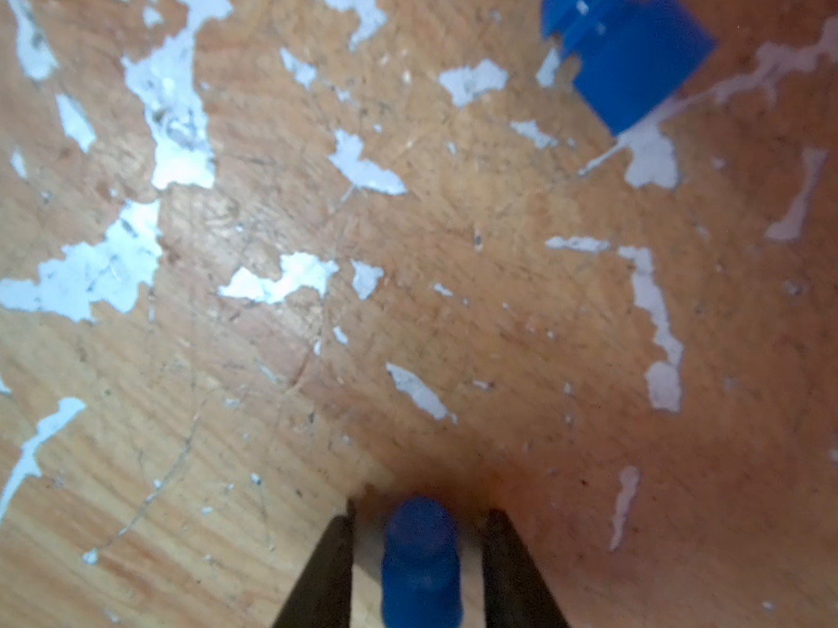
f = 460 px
**At what distance from the camera does the blue stopper at (422,562) appear? Answer in inches. Number only.**
3.3

